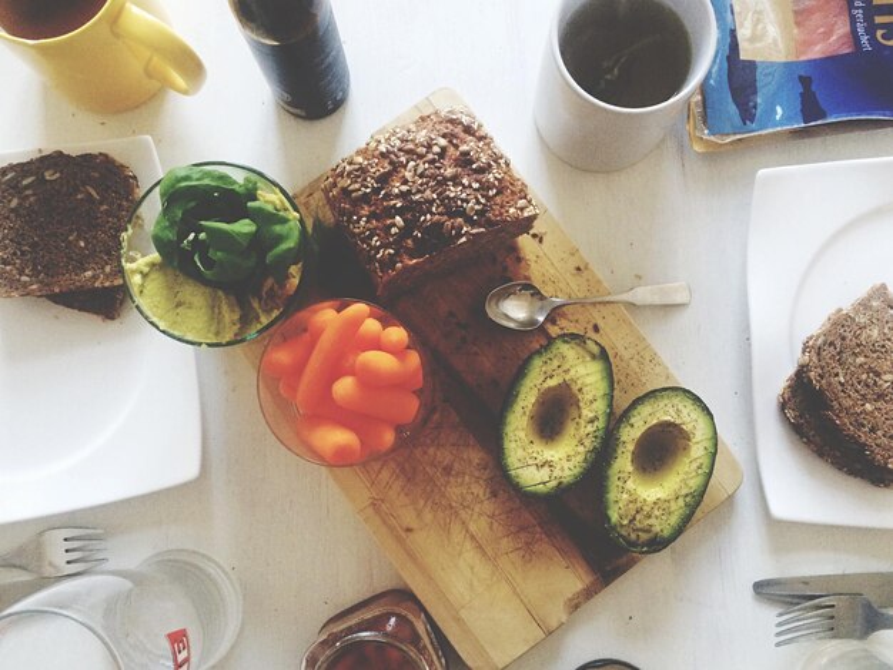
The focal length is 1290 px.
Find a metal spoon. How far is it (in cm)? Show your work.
Location: (539, 305)
Edge pixels: (484, 307), (691, 292)
Span in pixels = √((691 - 484)² + (307 - 292)²) = 208 px
Physical span ≈ 12.7 cm
Distance from the camera = focal length · physical span / span in pixels = 1290 · 12.7 / 208 = 78.8 cm
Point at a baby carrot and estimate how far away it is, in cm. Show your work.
Location: (328, 355)
Edge pixels: (300, 408), (357, 302)
Span in pixels = √((357 - 300)² + (408 - 302)²) = 120 px
Physical span ≈ 6.8 cm
Distance from the camera = focal length · physical span / span in pixels = 1290 · 6.8 / 120 = 73.1 cm
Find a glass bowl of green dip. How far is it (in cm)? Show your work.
Location: (214, 254)
Edge pixels: (134, 304), (296, 204)
Span in pixels = √((296 - 134)² + (304 - 204)²) = 190 px
Physical span ≈ 10.4 cm
Distance from the camera = focal length · physical span / span in pixels = 1290 · 10.4 / 190 = 70.6 cm
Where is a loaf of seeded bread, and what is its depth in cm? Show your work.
Location: (425, 200)
Edge pixels: (337, 225), (514, 174)
Span in pixels = √((514 - 337)² + (225 - 174)²) = 184 px
Physical span ≈ 10.7 cm
Distance from the camera = focal length · physical span / span in pixels = 1290 · 10.7 / 184 = 75.0 cm
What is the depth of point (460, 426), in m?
0.790
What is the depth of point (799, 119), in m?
0.806
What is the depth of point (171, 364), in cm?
78.2
